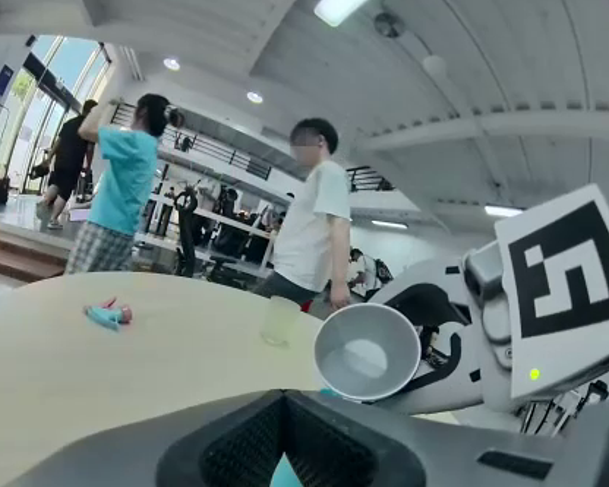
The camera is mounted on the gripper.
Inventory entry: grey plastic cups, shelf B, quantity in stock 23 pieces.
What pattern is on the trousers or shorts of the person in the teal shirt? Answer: A checked (plaid) pattern
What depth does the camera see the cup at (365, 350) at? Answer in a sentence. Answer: It's 6.8 inches away.
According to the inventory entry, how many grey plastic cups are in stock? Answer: There are 23 pieces in stock.
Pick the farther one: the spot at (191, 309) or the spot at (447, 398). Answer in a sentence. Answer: The farther one is the spot at (191, 309).
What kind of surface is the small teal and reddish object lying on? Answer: It is lying on a light-coloured tabletop with a curved edge.
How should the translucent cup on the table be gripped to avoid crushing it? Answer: Gently, by its sides
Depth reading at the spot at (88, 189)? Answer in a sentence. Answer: I'd estimate 198.5 inches.
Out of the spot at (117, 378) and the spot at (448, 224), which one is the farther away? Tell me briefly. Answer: Looks like the spot at (448, 224).
